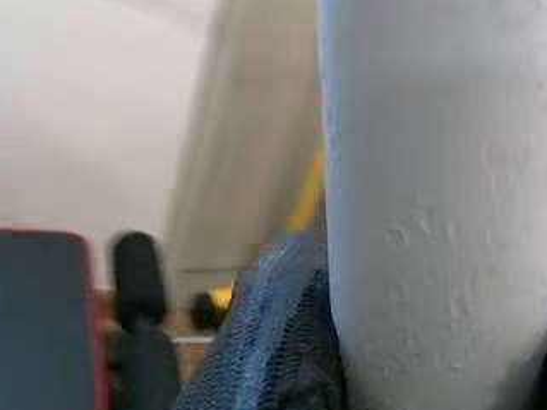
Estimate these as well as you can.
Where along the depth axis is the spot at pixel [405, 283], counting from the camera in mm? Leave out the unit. 60
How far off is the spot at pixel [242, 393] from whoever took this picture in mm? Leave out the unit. 62
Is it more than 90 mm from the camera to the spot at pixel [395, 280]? No
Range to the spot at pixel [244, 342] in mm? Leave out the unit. 67
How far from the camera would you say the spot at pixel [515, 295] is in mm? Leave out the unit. 60
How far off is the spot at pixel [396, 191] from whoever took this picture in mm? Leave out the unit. 58
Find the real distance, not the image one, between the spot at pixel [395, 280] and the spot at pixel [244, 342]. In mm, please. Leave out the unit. 16
